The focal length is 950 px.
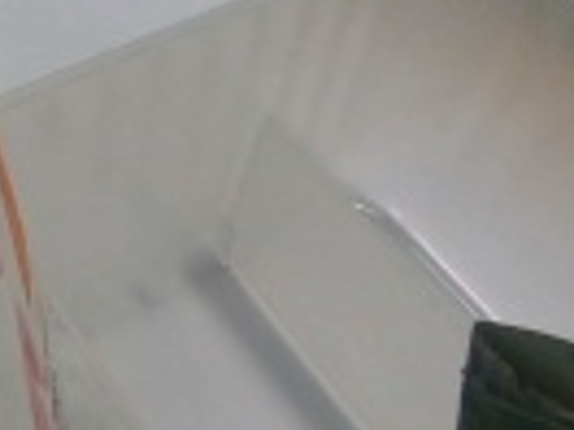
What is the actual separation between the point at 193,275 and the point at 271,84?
66 mm

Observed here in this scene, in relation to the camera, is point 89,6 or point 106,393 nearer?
point 106,393

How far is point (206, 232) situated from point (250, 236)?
13mm

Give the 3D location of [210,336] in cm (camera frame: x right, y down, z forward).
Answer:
(-2.2, 3.5, 27.4)

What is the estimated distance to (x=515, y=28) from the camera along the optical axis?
0.843ft

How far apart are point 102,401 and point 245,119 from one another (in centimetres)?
8.4

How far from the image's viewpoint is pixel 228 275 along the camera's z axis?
0.943 feet

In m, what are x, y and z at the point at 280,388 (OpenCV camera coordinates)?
(-0.002, 0.049, 0.269)

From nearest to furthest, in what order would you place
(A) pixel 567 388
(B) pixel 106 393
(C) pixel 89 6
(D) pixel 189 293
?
(A) pixel 567 388 → (B) pixel 106 393 → (D) pixel 189 293 → (C) pixel 89 6

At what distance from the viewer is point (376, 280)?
0.792ft

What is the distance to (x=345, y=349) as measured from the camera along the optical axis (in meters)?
0.260

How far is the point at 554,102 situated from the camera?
0.257 meters

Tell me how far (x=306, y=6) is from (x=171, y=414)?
11.1cm

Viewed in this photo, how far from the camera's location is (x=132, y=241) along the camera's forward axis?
25.5cm

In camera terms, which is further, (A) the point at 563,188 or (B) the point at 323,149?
(B) the point at 323,149

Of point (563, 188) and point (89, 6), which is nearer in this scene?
point (563, 188)

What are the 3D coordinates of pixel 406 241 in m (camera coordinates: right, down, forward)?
(0.034, 0.009, 0.305)

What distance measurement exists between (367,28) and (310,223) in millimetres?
51

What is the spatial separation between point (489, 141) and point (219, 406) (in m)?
0.101

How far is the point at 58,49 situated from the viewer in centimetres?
33.2

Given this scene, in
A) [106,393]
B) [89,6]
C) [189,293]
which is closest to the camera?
[106,393]

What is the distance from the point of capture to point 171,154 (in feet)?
0.788

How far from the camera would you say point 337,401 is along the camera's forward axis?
0.887ft
